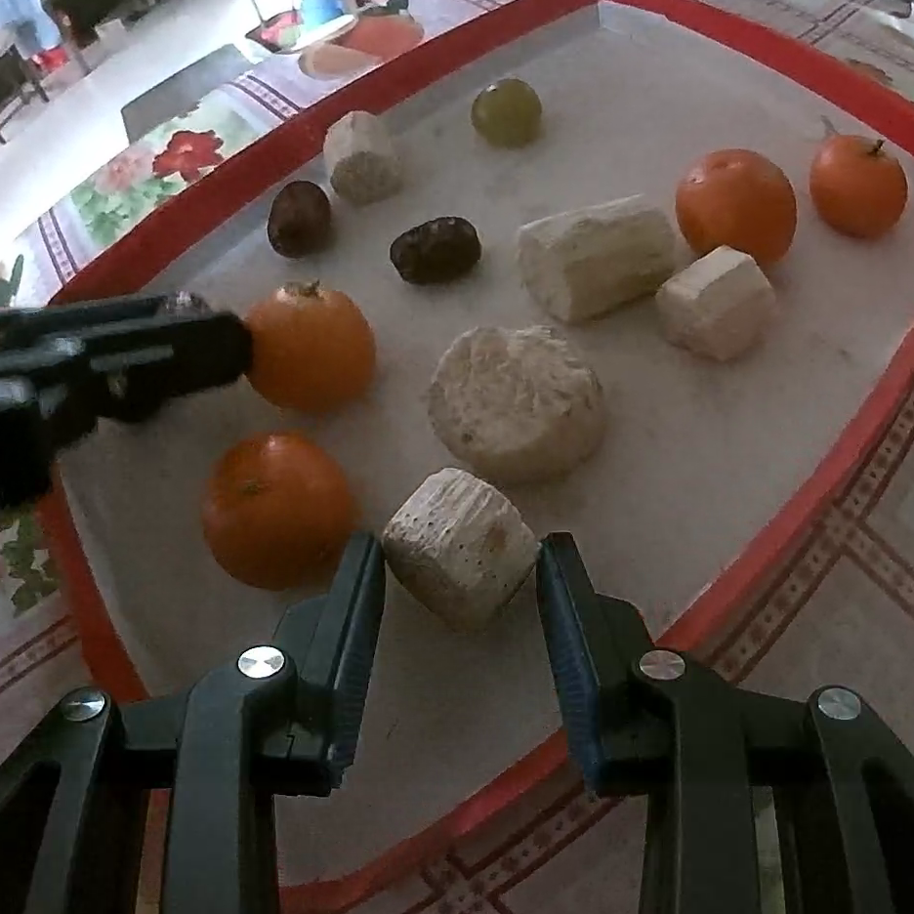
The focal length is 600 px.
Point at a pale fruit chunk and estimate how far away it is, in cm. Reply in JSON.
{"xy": [714, 306], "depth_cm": 13.0}
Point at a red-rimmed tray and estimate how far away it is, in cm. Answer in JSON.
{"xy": [601, 41], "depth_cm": 23.4}
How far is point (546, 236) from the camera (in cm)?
14.4
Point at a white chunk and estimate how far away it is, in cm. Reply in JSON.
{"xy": [459, 548], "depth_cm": 10.5}
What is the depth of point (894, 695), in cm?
9.8
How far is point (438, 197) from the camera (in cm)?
19.8
